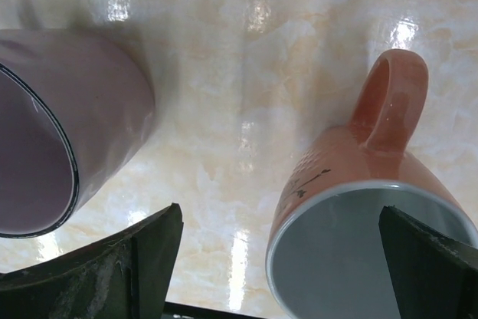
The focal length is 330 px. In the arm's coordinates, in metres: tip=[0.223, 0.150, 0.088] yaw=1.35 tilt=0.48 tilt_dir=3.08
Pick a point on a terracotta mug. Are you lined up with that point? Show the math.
Terracotta mug: pixel (358, 174)
Spot straight below the gripper: (281, 212)
Error right in the image ≈ 0.028 m
Error up in the image ≈ 0.030 m
Image right, in the arm's axes = (cos(yaw), sin(yaw)) = (cos(1.35), sin(1.35)) = (0.219, 0.976)
Image up, in the arm's axes = (-sin(yaw), cos(yaw)) = (-0.976, 0.219)
Move = error right * image right + error up * image up = 0.028 * (0.219, 0.976) + 0.030 * (-0.976, 0.219) = (-0.023, 0.034) m
New position = tip + move = (0.223, 0.150) + (-0.023, 0.034) = (0.200, 0.184) m
Length of the move = sqrt((-0.023)^2 + 0.034^2) = 0.041 m
Lined up (within 0.02 m)? 0.041 >= 0.02, so no
